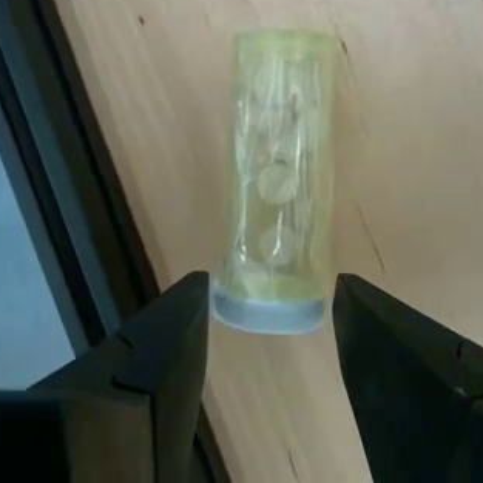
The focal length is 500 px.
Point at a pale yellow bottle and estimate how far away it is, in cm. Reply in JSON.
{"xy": [273, 281], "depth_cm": 11.3}
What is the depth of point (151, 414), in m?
0.056
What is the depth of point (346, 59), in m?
0.114
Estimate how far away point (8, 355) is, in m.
0.171
